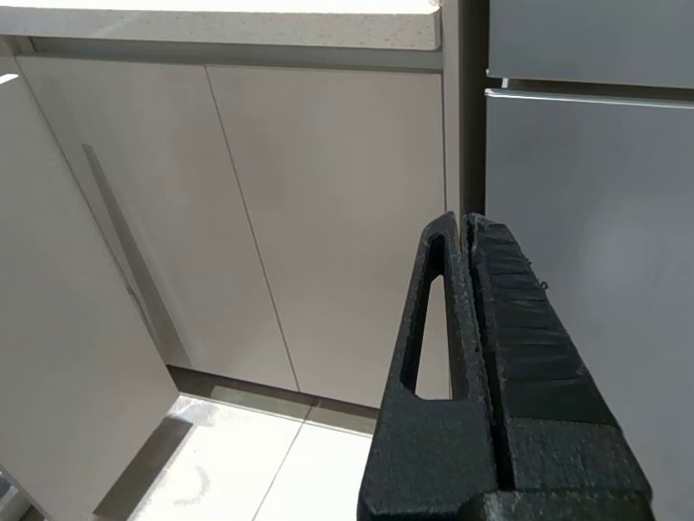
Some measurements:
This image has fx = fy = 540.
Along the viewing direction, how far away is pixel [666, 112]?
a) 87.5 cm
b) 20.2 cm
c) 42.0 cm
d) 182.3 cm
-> c
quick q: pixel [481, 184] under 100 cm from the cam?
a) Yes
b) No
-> a
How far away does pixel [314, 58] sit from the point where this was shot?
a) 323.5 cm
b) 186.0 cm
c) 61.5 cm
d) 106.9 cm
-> c
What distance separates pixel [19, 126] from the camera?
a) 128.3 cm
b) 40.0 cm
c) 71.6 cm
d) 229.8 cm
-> c
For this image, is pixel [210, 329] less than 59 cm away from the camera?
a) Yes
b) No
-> b
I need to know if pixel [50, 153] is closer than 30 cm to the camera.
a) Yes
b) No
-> b
